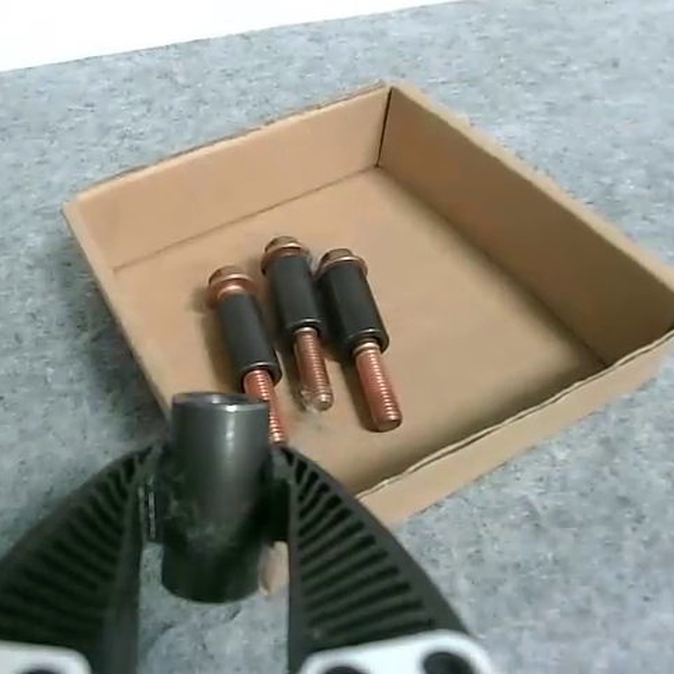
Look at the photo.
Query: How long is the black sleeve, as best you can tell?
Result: 3.6cm
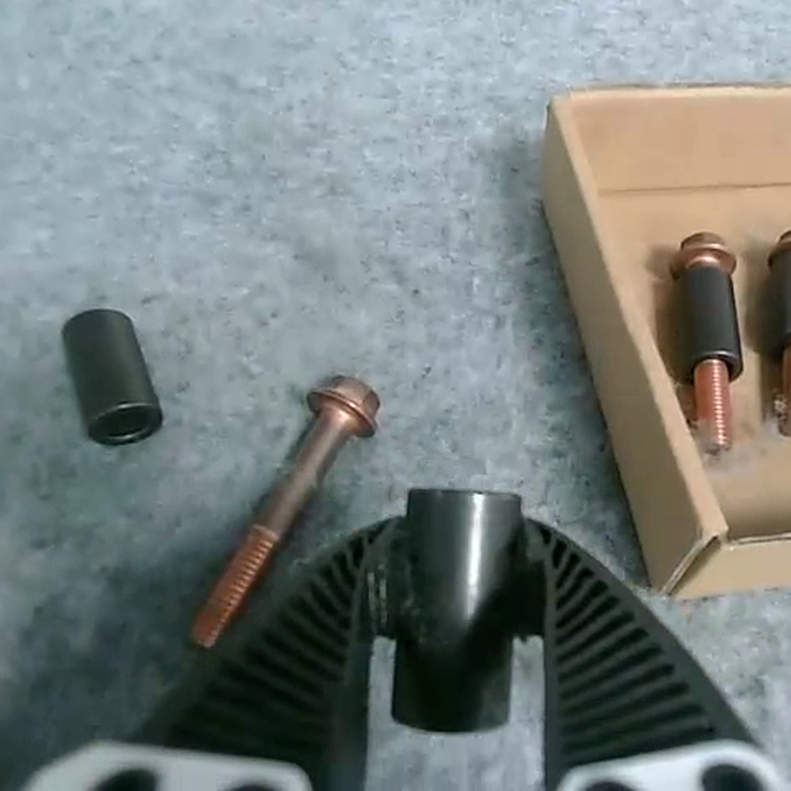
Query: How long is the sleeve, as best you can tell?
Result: 3.7cm
